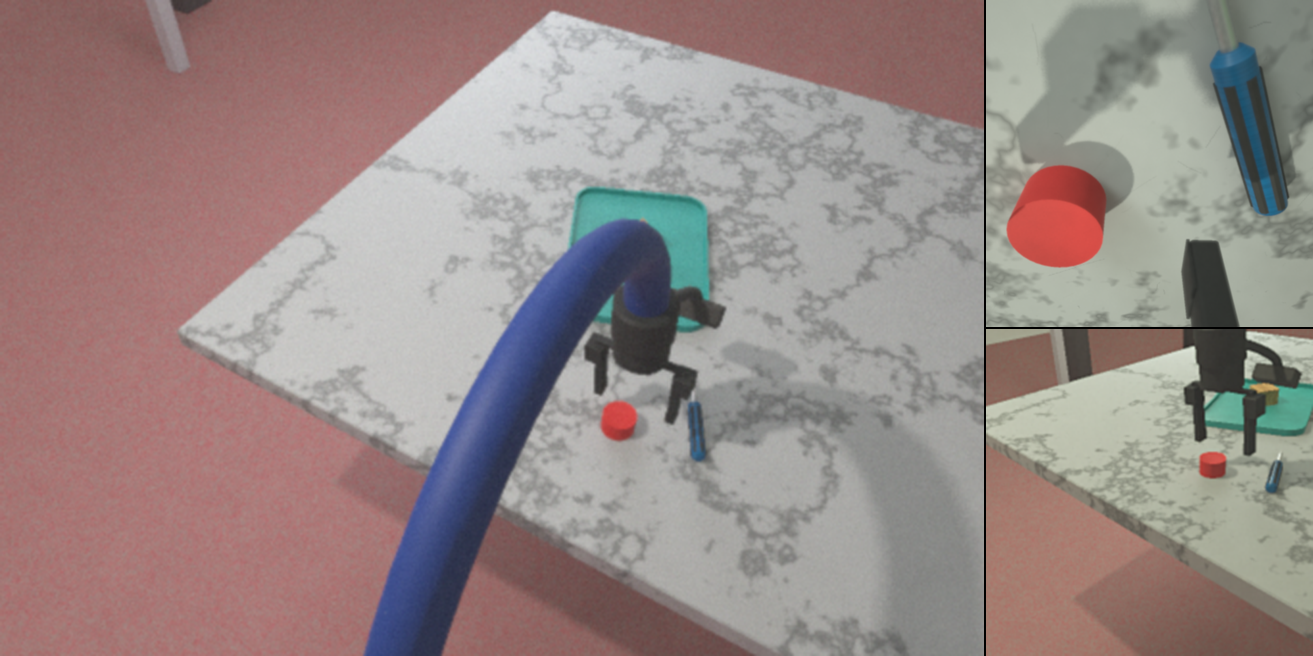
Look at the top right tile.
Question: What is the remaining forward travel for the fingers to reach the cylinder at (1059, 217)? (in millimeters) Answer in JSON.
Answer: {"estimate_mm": 17}

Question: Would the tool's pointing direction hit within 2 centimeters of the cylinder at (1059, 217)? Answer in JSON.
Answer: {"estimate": true}

